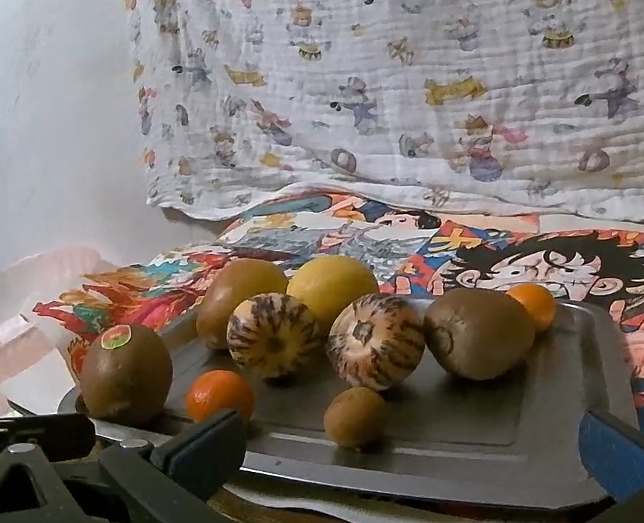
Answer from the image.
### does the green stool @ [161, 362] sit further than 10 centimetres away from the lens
There isn't a green stool in this view.

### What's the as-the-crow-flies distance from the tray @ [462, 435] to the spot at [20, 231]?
Best guess: 144.9 centimetres.

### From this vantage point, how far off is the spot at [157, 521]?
That's 6.5 centimetres.

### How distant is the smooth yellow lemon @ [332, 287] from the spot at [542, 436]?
Roughly 16.3 centimetres.

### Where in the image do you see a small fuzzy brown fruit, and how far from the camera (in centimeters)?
[355, 416], 21.8 centimetres

